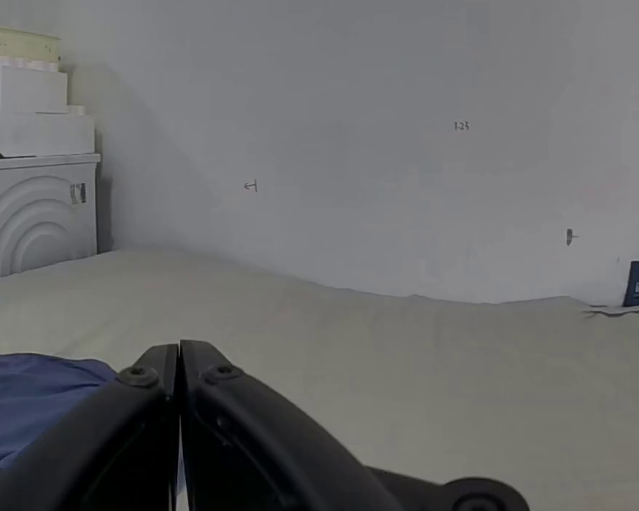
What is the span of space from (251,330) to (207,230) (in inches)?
24.99

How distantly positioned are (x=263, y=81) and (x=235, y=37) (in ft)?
0.610

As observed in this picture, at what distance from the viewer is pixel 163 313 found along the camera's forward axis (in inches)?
34.63

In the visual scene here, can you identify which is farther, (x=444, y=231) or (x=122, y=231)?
(x=122, y=231)

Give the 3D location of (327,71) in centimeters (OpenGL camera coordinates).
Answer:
(4.3, 53.0, -114.7)

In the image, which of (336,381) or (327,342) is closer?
(336,381)

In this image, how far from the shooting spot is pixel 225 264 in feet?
4.289

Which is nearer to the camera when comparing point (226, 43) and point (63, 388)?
point (63, 388)

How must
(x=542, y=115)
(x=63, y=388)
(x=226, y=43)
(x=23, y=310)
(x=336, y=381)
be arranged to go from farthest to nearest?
(x=226, y=43)
(x=542, y=115)
(x=23, y=310)
(x=336, y=381)
(x=63, y=388)

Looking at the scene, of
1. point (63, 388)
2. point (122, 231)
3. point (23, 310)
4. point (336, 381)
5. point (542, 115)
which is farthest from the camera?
point (122, 231)

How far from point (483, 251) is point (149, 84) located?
49.61 inches

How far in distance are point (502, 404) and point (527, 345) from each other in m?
0.251

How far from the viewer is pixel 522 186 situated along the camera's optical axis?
1.072m

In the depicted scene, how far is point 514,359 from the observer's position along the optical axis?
78.7 centimetres

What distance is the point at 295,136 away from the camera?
1224 mm

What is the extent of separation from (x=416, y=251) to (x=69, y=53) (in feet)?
5.307

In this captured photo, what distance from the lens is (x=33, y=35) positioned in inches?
44.20

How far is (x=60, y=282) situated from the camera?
936mm

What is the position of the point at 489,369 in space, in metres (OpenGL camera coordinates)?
(0.325, -0.219, -0.748)

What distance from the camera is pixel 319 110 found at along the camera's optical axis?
46.63 inches

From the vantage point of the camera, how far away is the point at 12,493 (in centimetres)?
4.5

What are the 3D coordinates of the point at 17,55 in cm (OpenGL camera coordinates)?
(-106.6, 70.6, -108.3)

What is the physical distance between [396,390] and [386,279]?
582 millimetres
